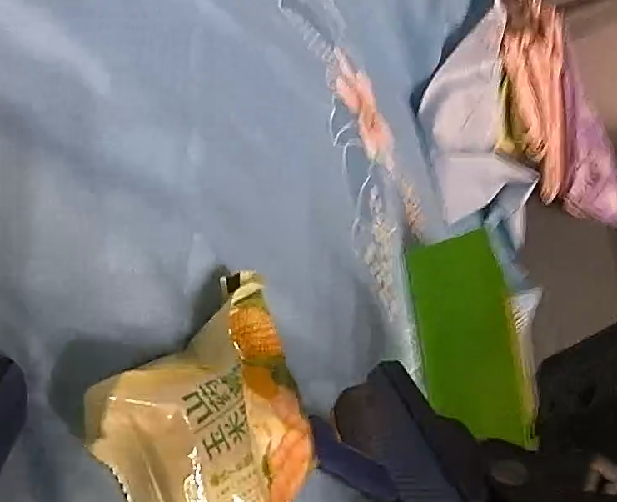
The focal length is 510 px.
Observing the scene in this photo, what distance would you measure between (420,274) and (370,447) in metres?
0.207

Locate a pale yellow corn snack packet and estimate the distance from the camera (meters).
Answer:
[216, 459], 0.120 meters

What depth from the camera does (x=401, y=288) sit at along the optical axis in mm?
377

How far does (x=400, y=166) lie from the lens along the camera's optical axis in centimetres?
49.0

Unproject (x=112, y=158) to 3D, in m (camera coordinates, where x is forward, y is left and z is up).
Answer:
(0.150, 0.061, 0.029)

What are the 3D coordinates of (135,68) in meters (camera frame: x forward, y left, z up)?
(0.172, 0.062, 0.067)

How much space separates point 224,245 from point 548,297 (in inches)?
31.44

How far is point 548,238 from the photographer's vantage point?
0.877m

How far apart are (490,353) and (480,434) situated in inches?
2.18

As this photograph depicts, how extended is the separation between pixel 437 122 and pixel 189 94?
54.9 cm

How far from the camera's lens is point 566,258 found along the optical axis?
2.890 ft

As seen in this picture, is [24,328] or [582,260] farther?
[582,260]

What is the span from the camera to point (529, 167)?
832 mm

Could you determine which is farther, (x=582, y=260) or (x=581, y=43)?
(x=581, y=43)

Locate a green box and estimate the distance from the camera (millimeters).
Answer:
(470, 346), 347 millimeters

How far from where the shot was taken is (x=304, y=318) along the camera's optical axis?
23.0 cm

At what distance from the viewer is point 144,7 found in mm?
188

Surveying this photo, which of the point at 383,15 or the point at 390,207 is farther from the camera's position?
the point at 383,15

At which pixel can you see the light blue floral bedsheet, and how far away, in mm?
(78, 104), 141 mm

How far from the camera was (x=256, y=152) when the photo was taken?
235mm
